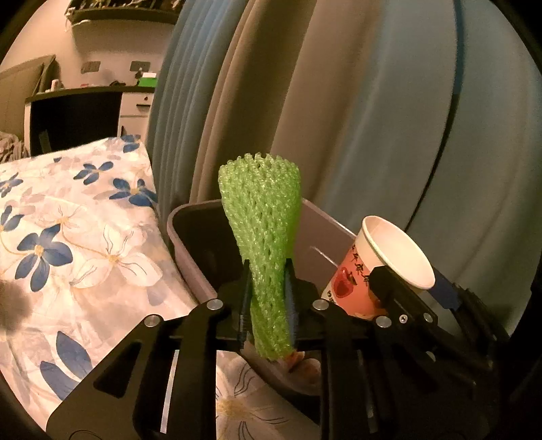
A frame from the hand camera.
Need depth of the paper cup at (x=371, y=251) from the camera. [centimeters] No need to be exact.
12 cm or so.
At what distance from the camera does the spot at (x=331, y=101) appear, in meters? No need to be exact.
It's 0.27 m away.
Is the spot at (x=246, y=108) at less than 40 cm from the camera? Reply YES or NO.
YES
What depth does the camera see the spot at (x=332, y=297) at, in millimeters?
It's roughly 148 mm from the lens.
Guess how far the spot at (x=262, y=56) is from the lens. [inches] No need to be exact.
Approximately 11 in.
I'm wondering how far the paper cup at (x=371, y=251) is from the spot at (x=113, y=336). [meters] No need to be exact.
About 0.20 m, straight-line.
